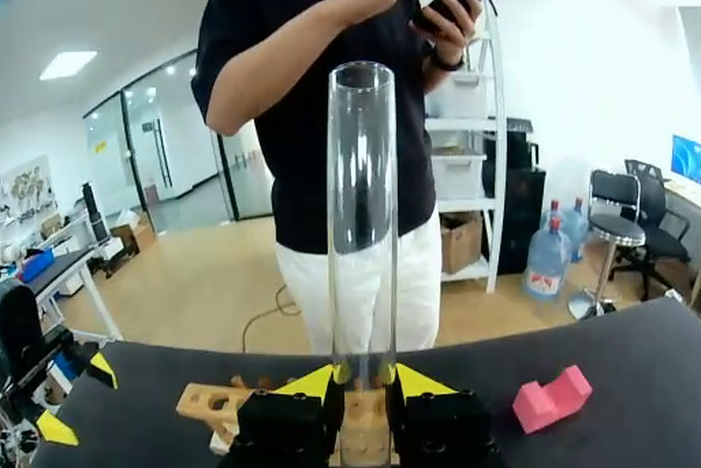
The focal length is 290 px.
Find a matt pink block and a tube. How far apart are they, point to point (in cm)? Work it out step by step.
Matt pink block: at (541, 405), depth ≈ 22.3 cm
Tube: at (361, 118), depth ≈ 8.6 cm
Difference across the image ≈ 25.2 cm
Depth difference = 22.3 - 8.6 = 13.7 cm
Total distance = √(difference across the image² + depth difference²) = √(25.2² + 13.7²) = 28.7 cm
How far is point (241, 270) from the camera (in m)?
2.225
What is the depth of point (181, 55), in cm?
221.9
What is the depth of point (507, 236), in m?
1.679
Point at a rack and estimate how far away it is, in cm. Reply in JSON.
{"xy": [477, 125], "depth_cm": 120.8}
